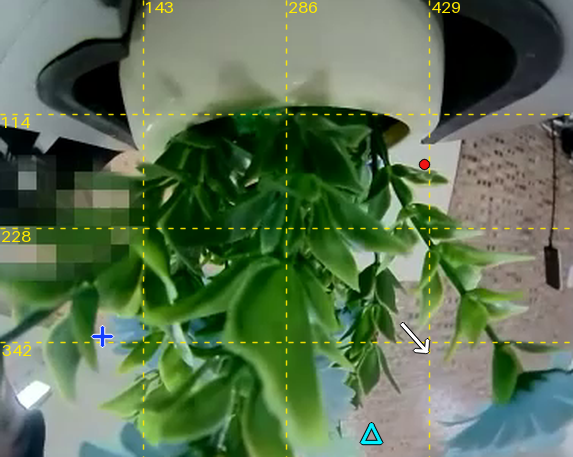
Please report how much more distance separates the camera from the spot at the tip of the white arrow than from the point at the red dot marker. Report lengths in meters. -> roughly 0.31 meters
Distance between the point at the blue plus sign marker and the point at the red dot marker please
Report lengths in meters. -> roughly 2.91 meters
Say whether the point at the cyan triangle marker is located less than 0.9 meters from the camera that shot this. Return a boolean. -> false
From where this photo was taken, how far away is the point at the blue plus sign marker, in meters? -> roughly 1.57 meters
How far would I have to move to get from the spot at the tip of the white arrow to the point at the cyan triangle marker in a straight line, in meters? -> roughly 1.12 meters
